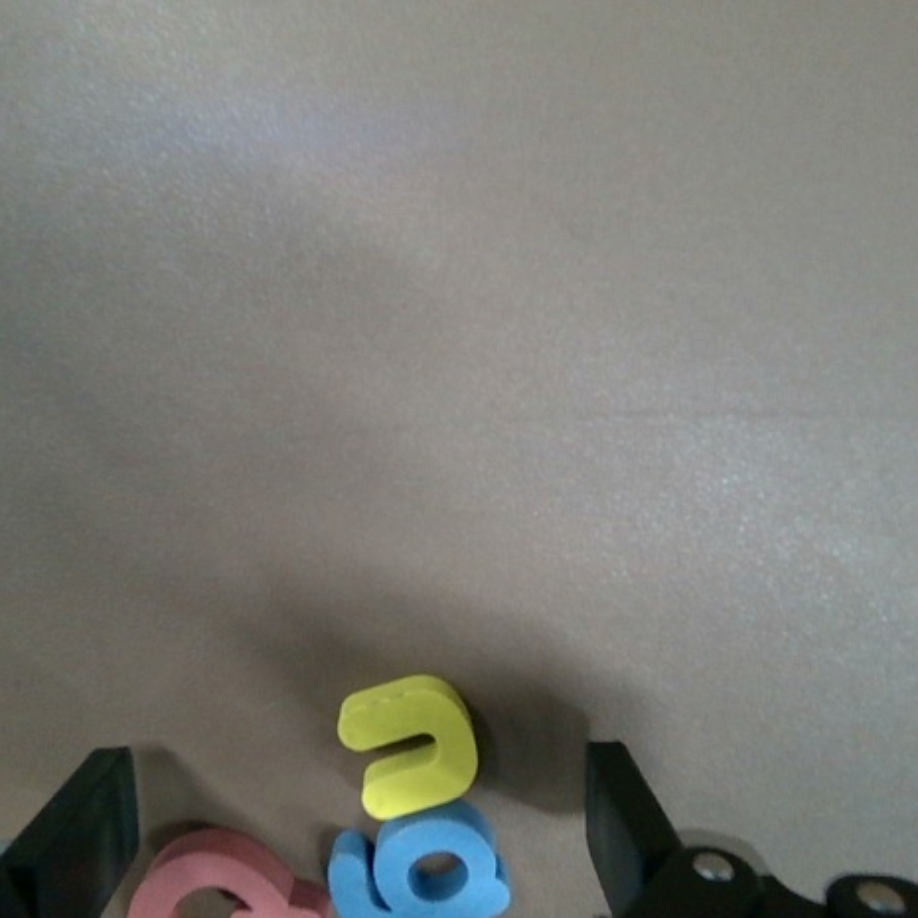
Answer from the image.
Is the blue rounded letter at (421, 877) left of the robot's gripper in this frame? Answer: No
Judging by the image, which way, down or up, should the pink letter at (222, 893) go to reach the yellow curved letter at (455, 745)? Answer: Up
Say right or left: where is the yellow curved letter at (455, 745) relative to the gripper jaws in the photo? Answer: Right
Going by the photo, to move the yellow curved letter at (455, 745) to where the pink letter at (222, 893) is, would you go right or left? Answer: Left
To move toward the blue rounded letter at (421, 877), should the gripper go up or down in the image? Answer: Down
